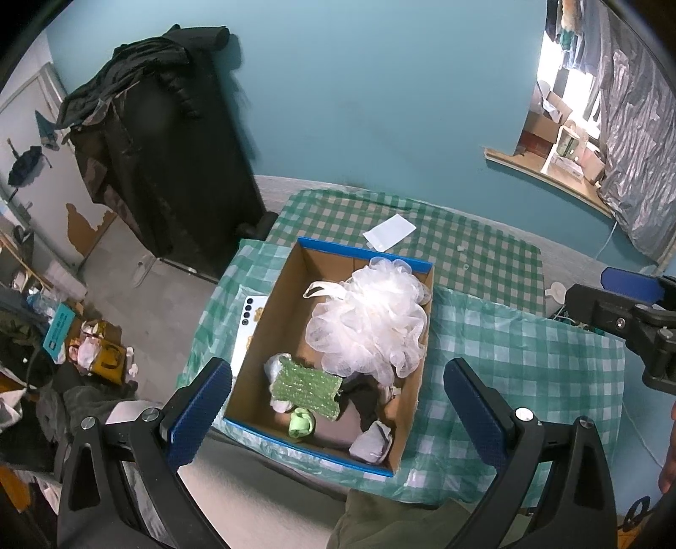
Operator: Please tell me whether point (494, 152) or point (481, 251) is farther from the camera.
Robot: point (481, 251)
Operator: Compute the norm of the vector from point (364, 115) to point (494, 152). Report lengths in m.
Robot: around 0.465 m
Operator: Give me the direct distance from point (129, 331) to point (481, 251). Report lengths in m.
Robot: around 1.984 m
